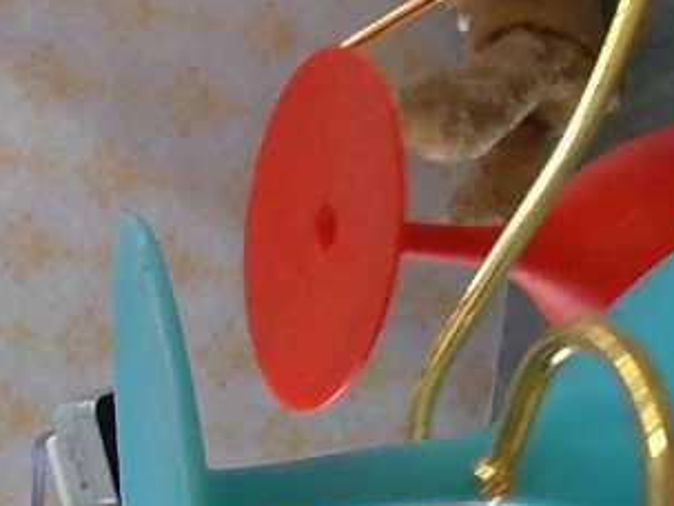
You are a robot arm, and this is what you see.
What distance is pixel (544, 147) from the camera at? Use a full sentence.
The estimated depth of pixel (544, 147) from the camera is 652 mm.
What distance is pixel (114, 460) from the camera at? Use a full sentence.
The estimated depth of pixel (114, 460) from the camera is 291 mm.
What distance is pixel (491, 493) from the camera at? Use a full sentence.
The estimated depth of pixel (491, 493) from the camera is 110 mm.
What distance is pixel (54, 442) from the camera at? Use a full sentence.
The estimated depth of pixel (54, 442) from the camera is 300 mm.
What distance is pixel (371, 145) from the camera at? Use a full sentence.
The estimated depth of pixel (371, 145) from the camera is 164 mm.
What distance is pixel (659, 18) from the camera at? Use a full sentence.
The estimated depth of pixel (659, 18) from the camera is 627 mm.
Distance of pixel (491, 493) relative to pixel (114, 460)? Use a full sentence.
The real-world distance between pixel (114, 460) and pixel (491, 493) is approximately 209 mm.
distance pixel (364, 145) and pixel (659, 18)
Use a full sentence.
A straight line from pixel (364, 145) to pixel (659, 18) would be 524 mm long.
